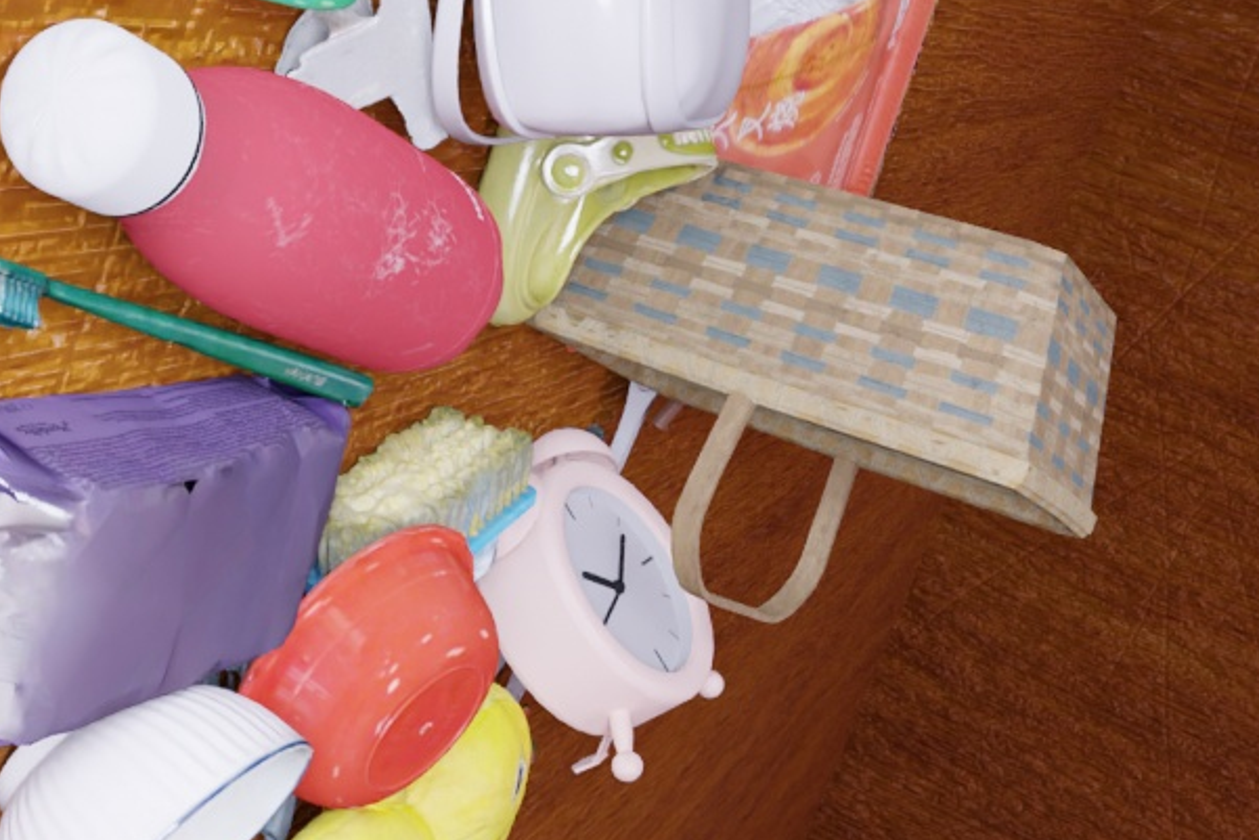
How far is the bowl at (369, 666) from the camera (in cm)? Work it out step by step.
Edge pixels: (240, 693), (473, 562)
Physical span parallel to the image plane ≈ 10.3 cm
Span in the image = √((473 − 240)² + (693 − 562)²) = 267 px
Focal length ≈ 1920 px
Depth = focal length × physical span / span in the image = 1920 × 10.3 / 267 = 74.1 cm
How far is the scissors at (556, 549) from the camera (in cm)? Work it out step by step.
Edge pixels: (557, 429), (556, 705)
Physical span parallel to the image plane ≈ 15.1 cm
Span in the image = √((557 − 556)² + (705 − 429)²) = 276 px
Depth = focal length × physical span / span in the image = 1920 × 15.1 / 276 = 105.0 cm
